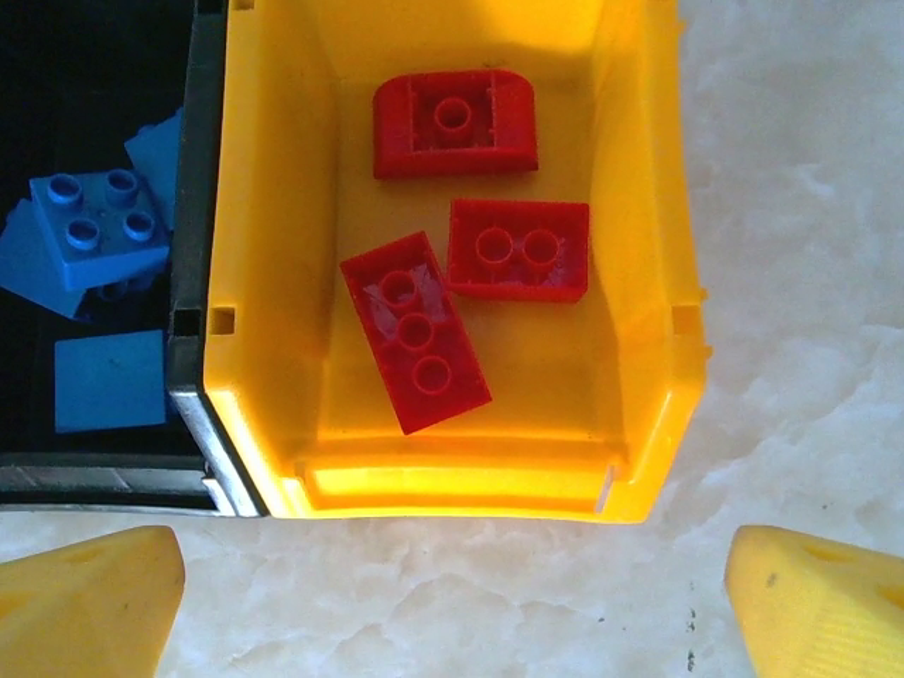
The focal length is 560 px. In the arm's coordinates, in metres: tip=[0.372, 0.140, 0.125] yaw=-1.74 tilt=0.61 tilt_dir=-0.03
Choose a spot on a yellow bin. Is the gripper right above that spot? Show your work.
Yellow bin: pixel (643, 283)
Going straight down, the gripper lands at: (477, 499)
Gap right in the picture ≈ 0.047 m
Gap up in the picture ≈ 0.060 m
Picture right, in the arm's axes = (cos(yaw), sin(yaw)) = (cos(-1.74), sin(-1.74)) = (-0.168, -0.986)
Picture up, in the arm's axes = (-sin(yaw), cos(yaw)) = (0.986, -0.168)
Move = gap right × picture right + gap up × picture up = 0.047 × (-0.168, -0.986) + 0.060 × (0.986, -0.168) = (0.051, -0.056) m
Goal = tip + move = (0.372, 0.140) + (0.051, -0.056) = (0.423, 0.084) m
Length of the move = √(0.051² + (-0.056)²) = 0.076 m
Lined up (within 0.02 m)? 0.076 ≥ 0.02, so no
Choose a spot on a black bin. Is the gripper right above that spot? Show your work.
Black bin: pixel (195, 206)
Going straight down, the gripper lands at: (477, 499)
Gap right in the picture ≈ -0.070 m
Gap up in the picture ≈ 0.078 m
Picture right, in the arm's axes = (cos(yaw), sin(yaw)) = (cos(-1.74), sin(-1.74)) = (-0.168, -0.986)
Picture up, in the arm's axes = (-sin(yaw), cos(yaw)) = (0.986, -0.168)
Move = gap right × picture right + gap up × picture up = -0.070 × (-0.168, -0.986) + 0.078 × (0.986, -0.168) = (0.089, 0.056) m
Goal = tip + move = (0.372, 0.140) + (0.089, 0.056) = (0.461, 0.196) m
Length of the move = √(0.089² + 0.056²) = 0.105 m
Lined up (within 0.02 m)? 0.105 ≥ 0.02, so no
